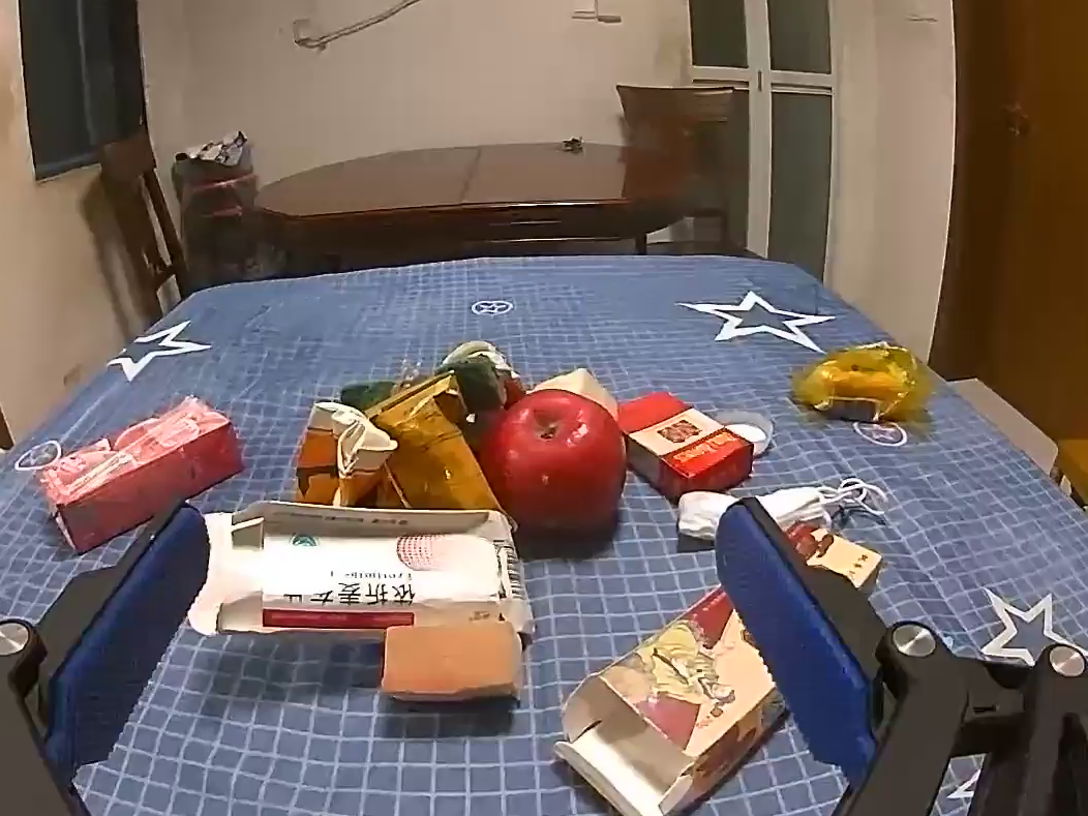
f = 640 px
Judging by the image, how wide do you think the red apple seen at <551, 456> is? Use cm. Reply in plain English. The red apple seen at <551, 456> is approximately 8 cm in width.
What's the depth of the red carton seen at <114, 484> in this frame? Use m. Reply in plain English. The red carton seen at <114, 484> lies at roughly 0.33 m from the camera.
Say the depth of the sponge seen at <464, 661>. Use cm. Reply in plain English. Looking through the camera, the sponge seen at <464, 661> is about 22 cm away.
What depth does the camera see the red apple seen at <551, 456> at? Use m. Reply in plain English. The distance between the lens and the red apple seen at <551, 456> is 0.31 m.
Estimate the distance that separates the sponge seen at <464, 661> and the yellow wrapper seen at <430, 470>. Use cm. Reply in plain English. As the crow flies, the sponge seen at <464, 661> to the yellow wrapper seen at <430, 470> is 11 cm.
